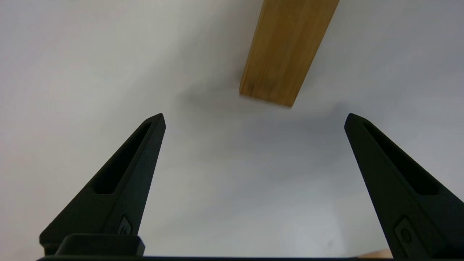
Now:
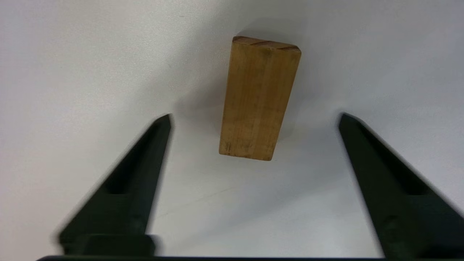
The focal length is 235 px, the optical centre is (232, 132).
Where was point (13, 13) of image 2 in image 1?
out of view
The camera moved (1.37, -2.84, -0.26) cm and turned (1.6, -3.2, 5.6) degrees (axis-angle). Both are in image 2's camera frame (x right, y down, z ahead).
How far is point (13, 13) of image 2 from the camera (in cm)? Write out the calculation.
Match in image 1: out of view, so can't triangulate
Depth by eye ≈ 15.7 cm
